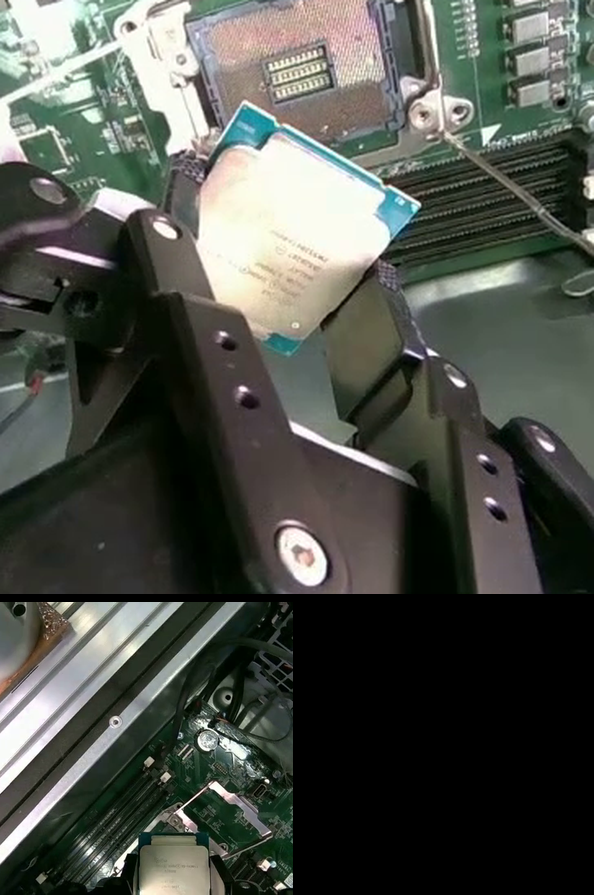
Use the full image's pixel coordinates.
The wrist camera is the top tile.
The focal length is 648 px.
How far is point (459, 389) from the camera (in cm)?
11.9
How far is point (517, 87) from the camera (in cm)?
20.0
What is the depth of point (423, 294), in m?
0.246
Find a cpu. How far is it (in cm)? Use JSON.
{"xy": [296, 250], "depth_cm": 14.7}
